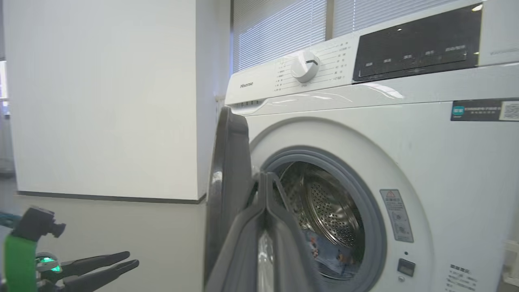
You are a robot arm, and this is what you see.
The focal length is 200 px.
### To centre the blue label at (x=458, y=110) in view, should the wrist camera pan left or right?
Right.

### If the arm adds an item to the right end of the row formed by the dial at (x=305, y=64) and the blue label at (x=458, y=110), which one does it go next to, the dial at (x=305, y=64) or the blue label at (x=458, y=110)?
The blue label.

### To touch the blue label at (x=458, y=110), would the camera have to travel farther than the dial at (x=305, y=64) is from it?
No.

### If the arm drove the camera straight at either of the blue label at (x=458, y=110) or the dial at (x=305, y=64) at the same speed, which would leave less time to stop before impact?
The blue label.

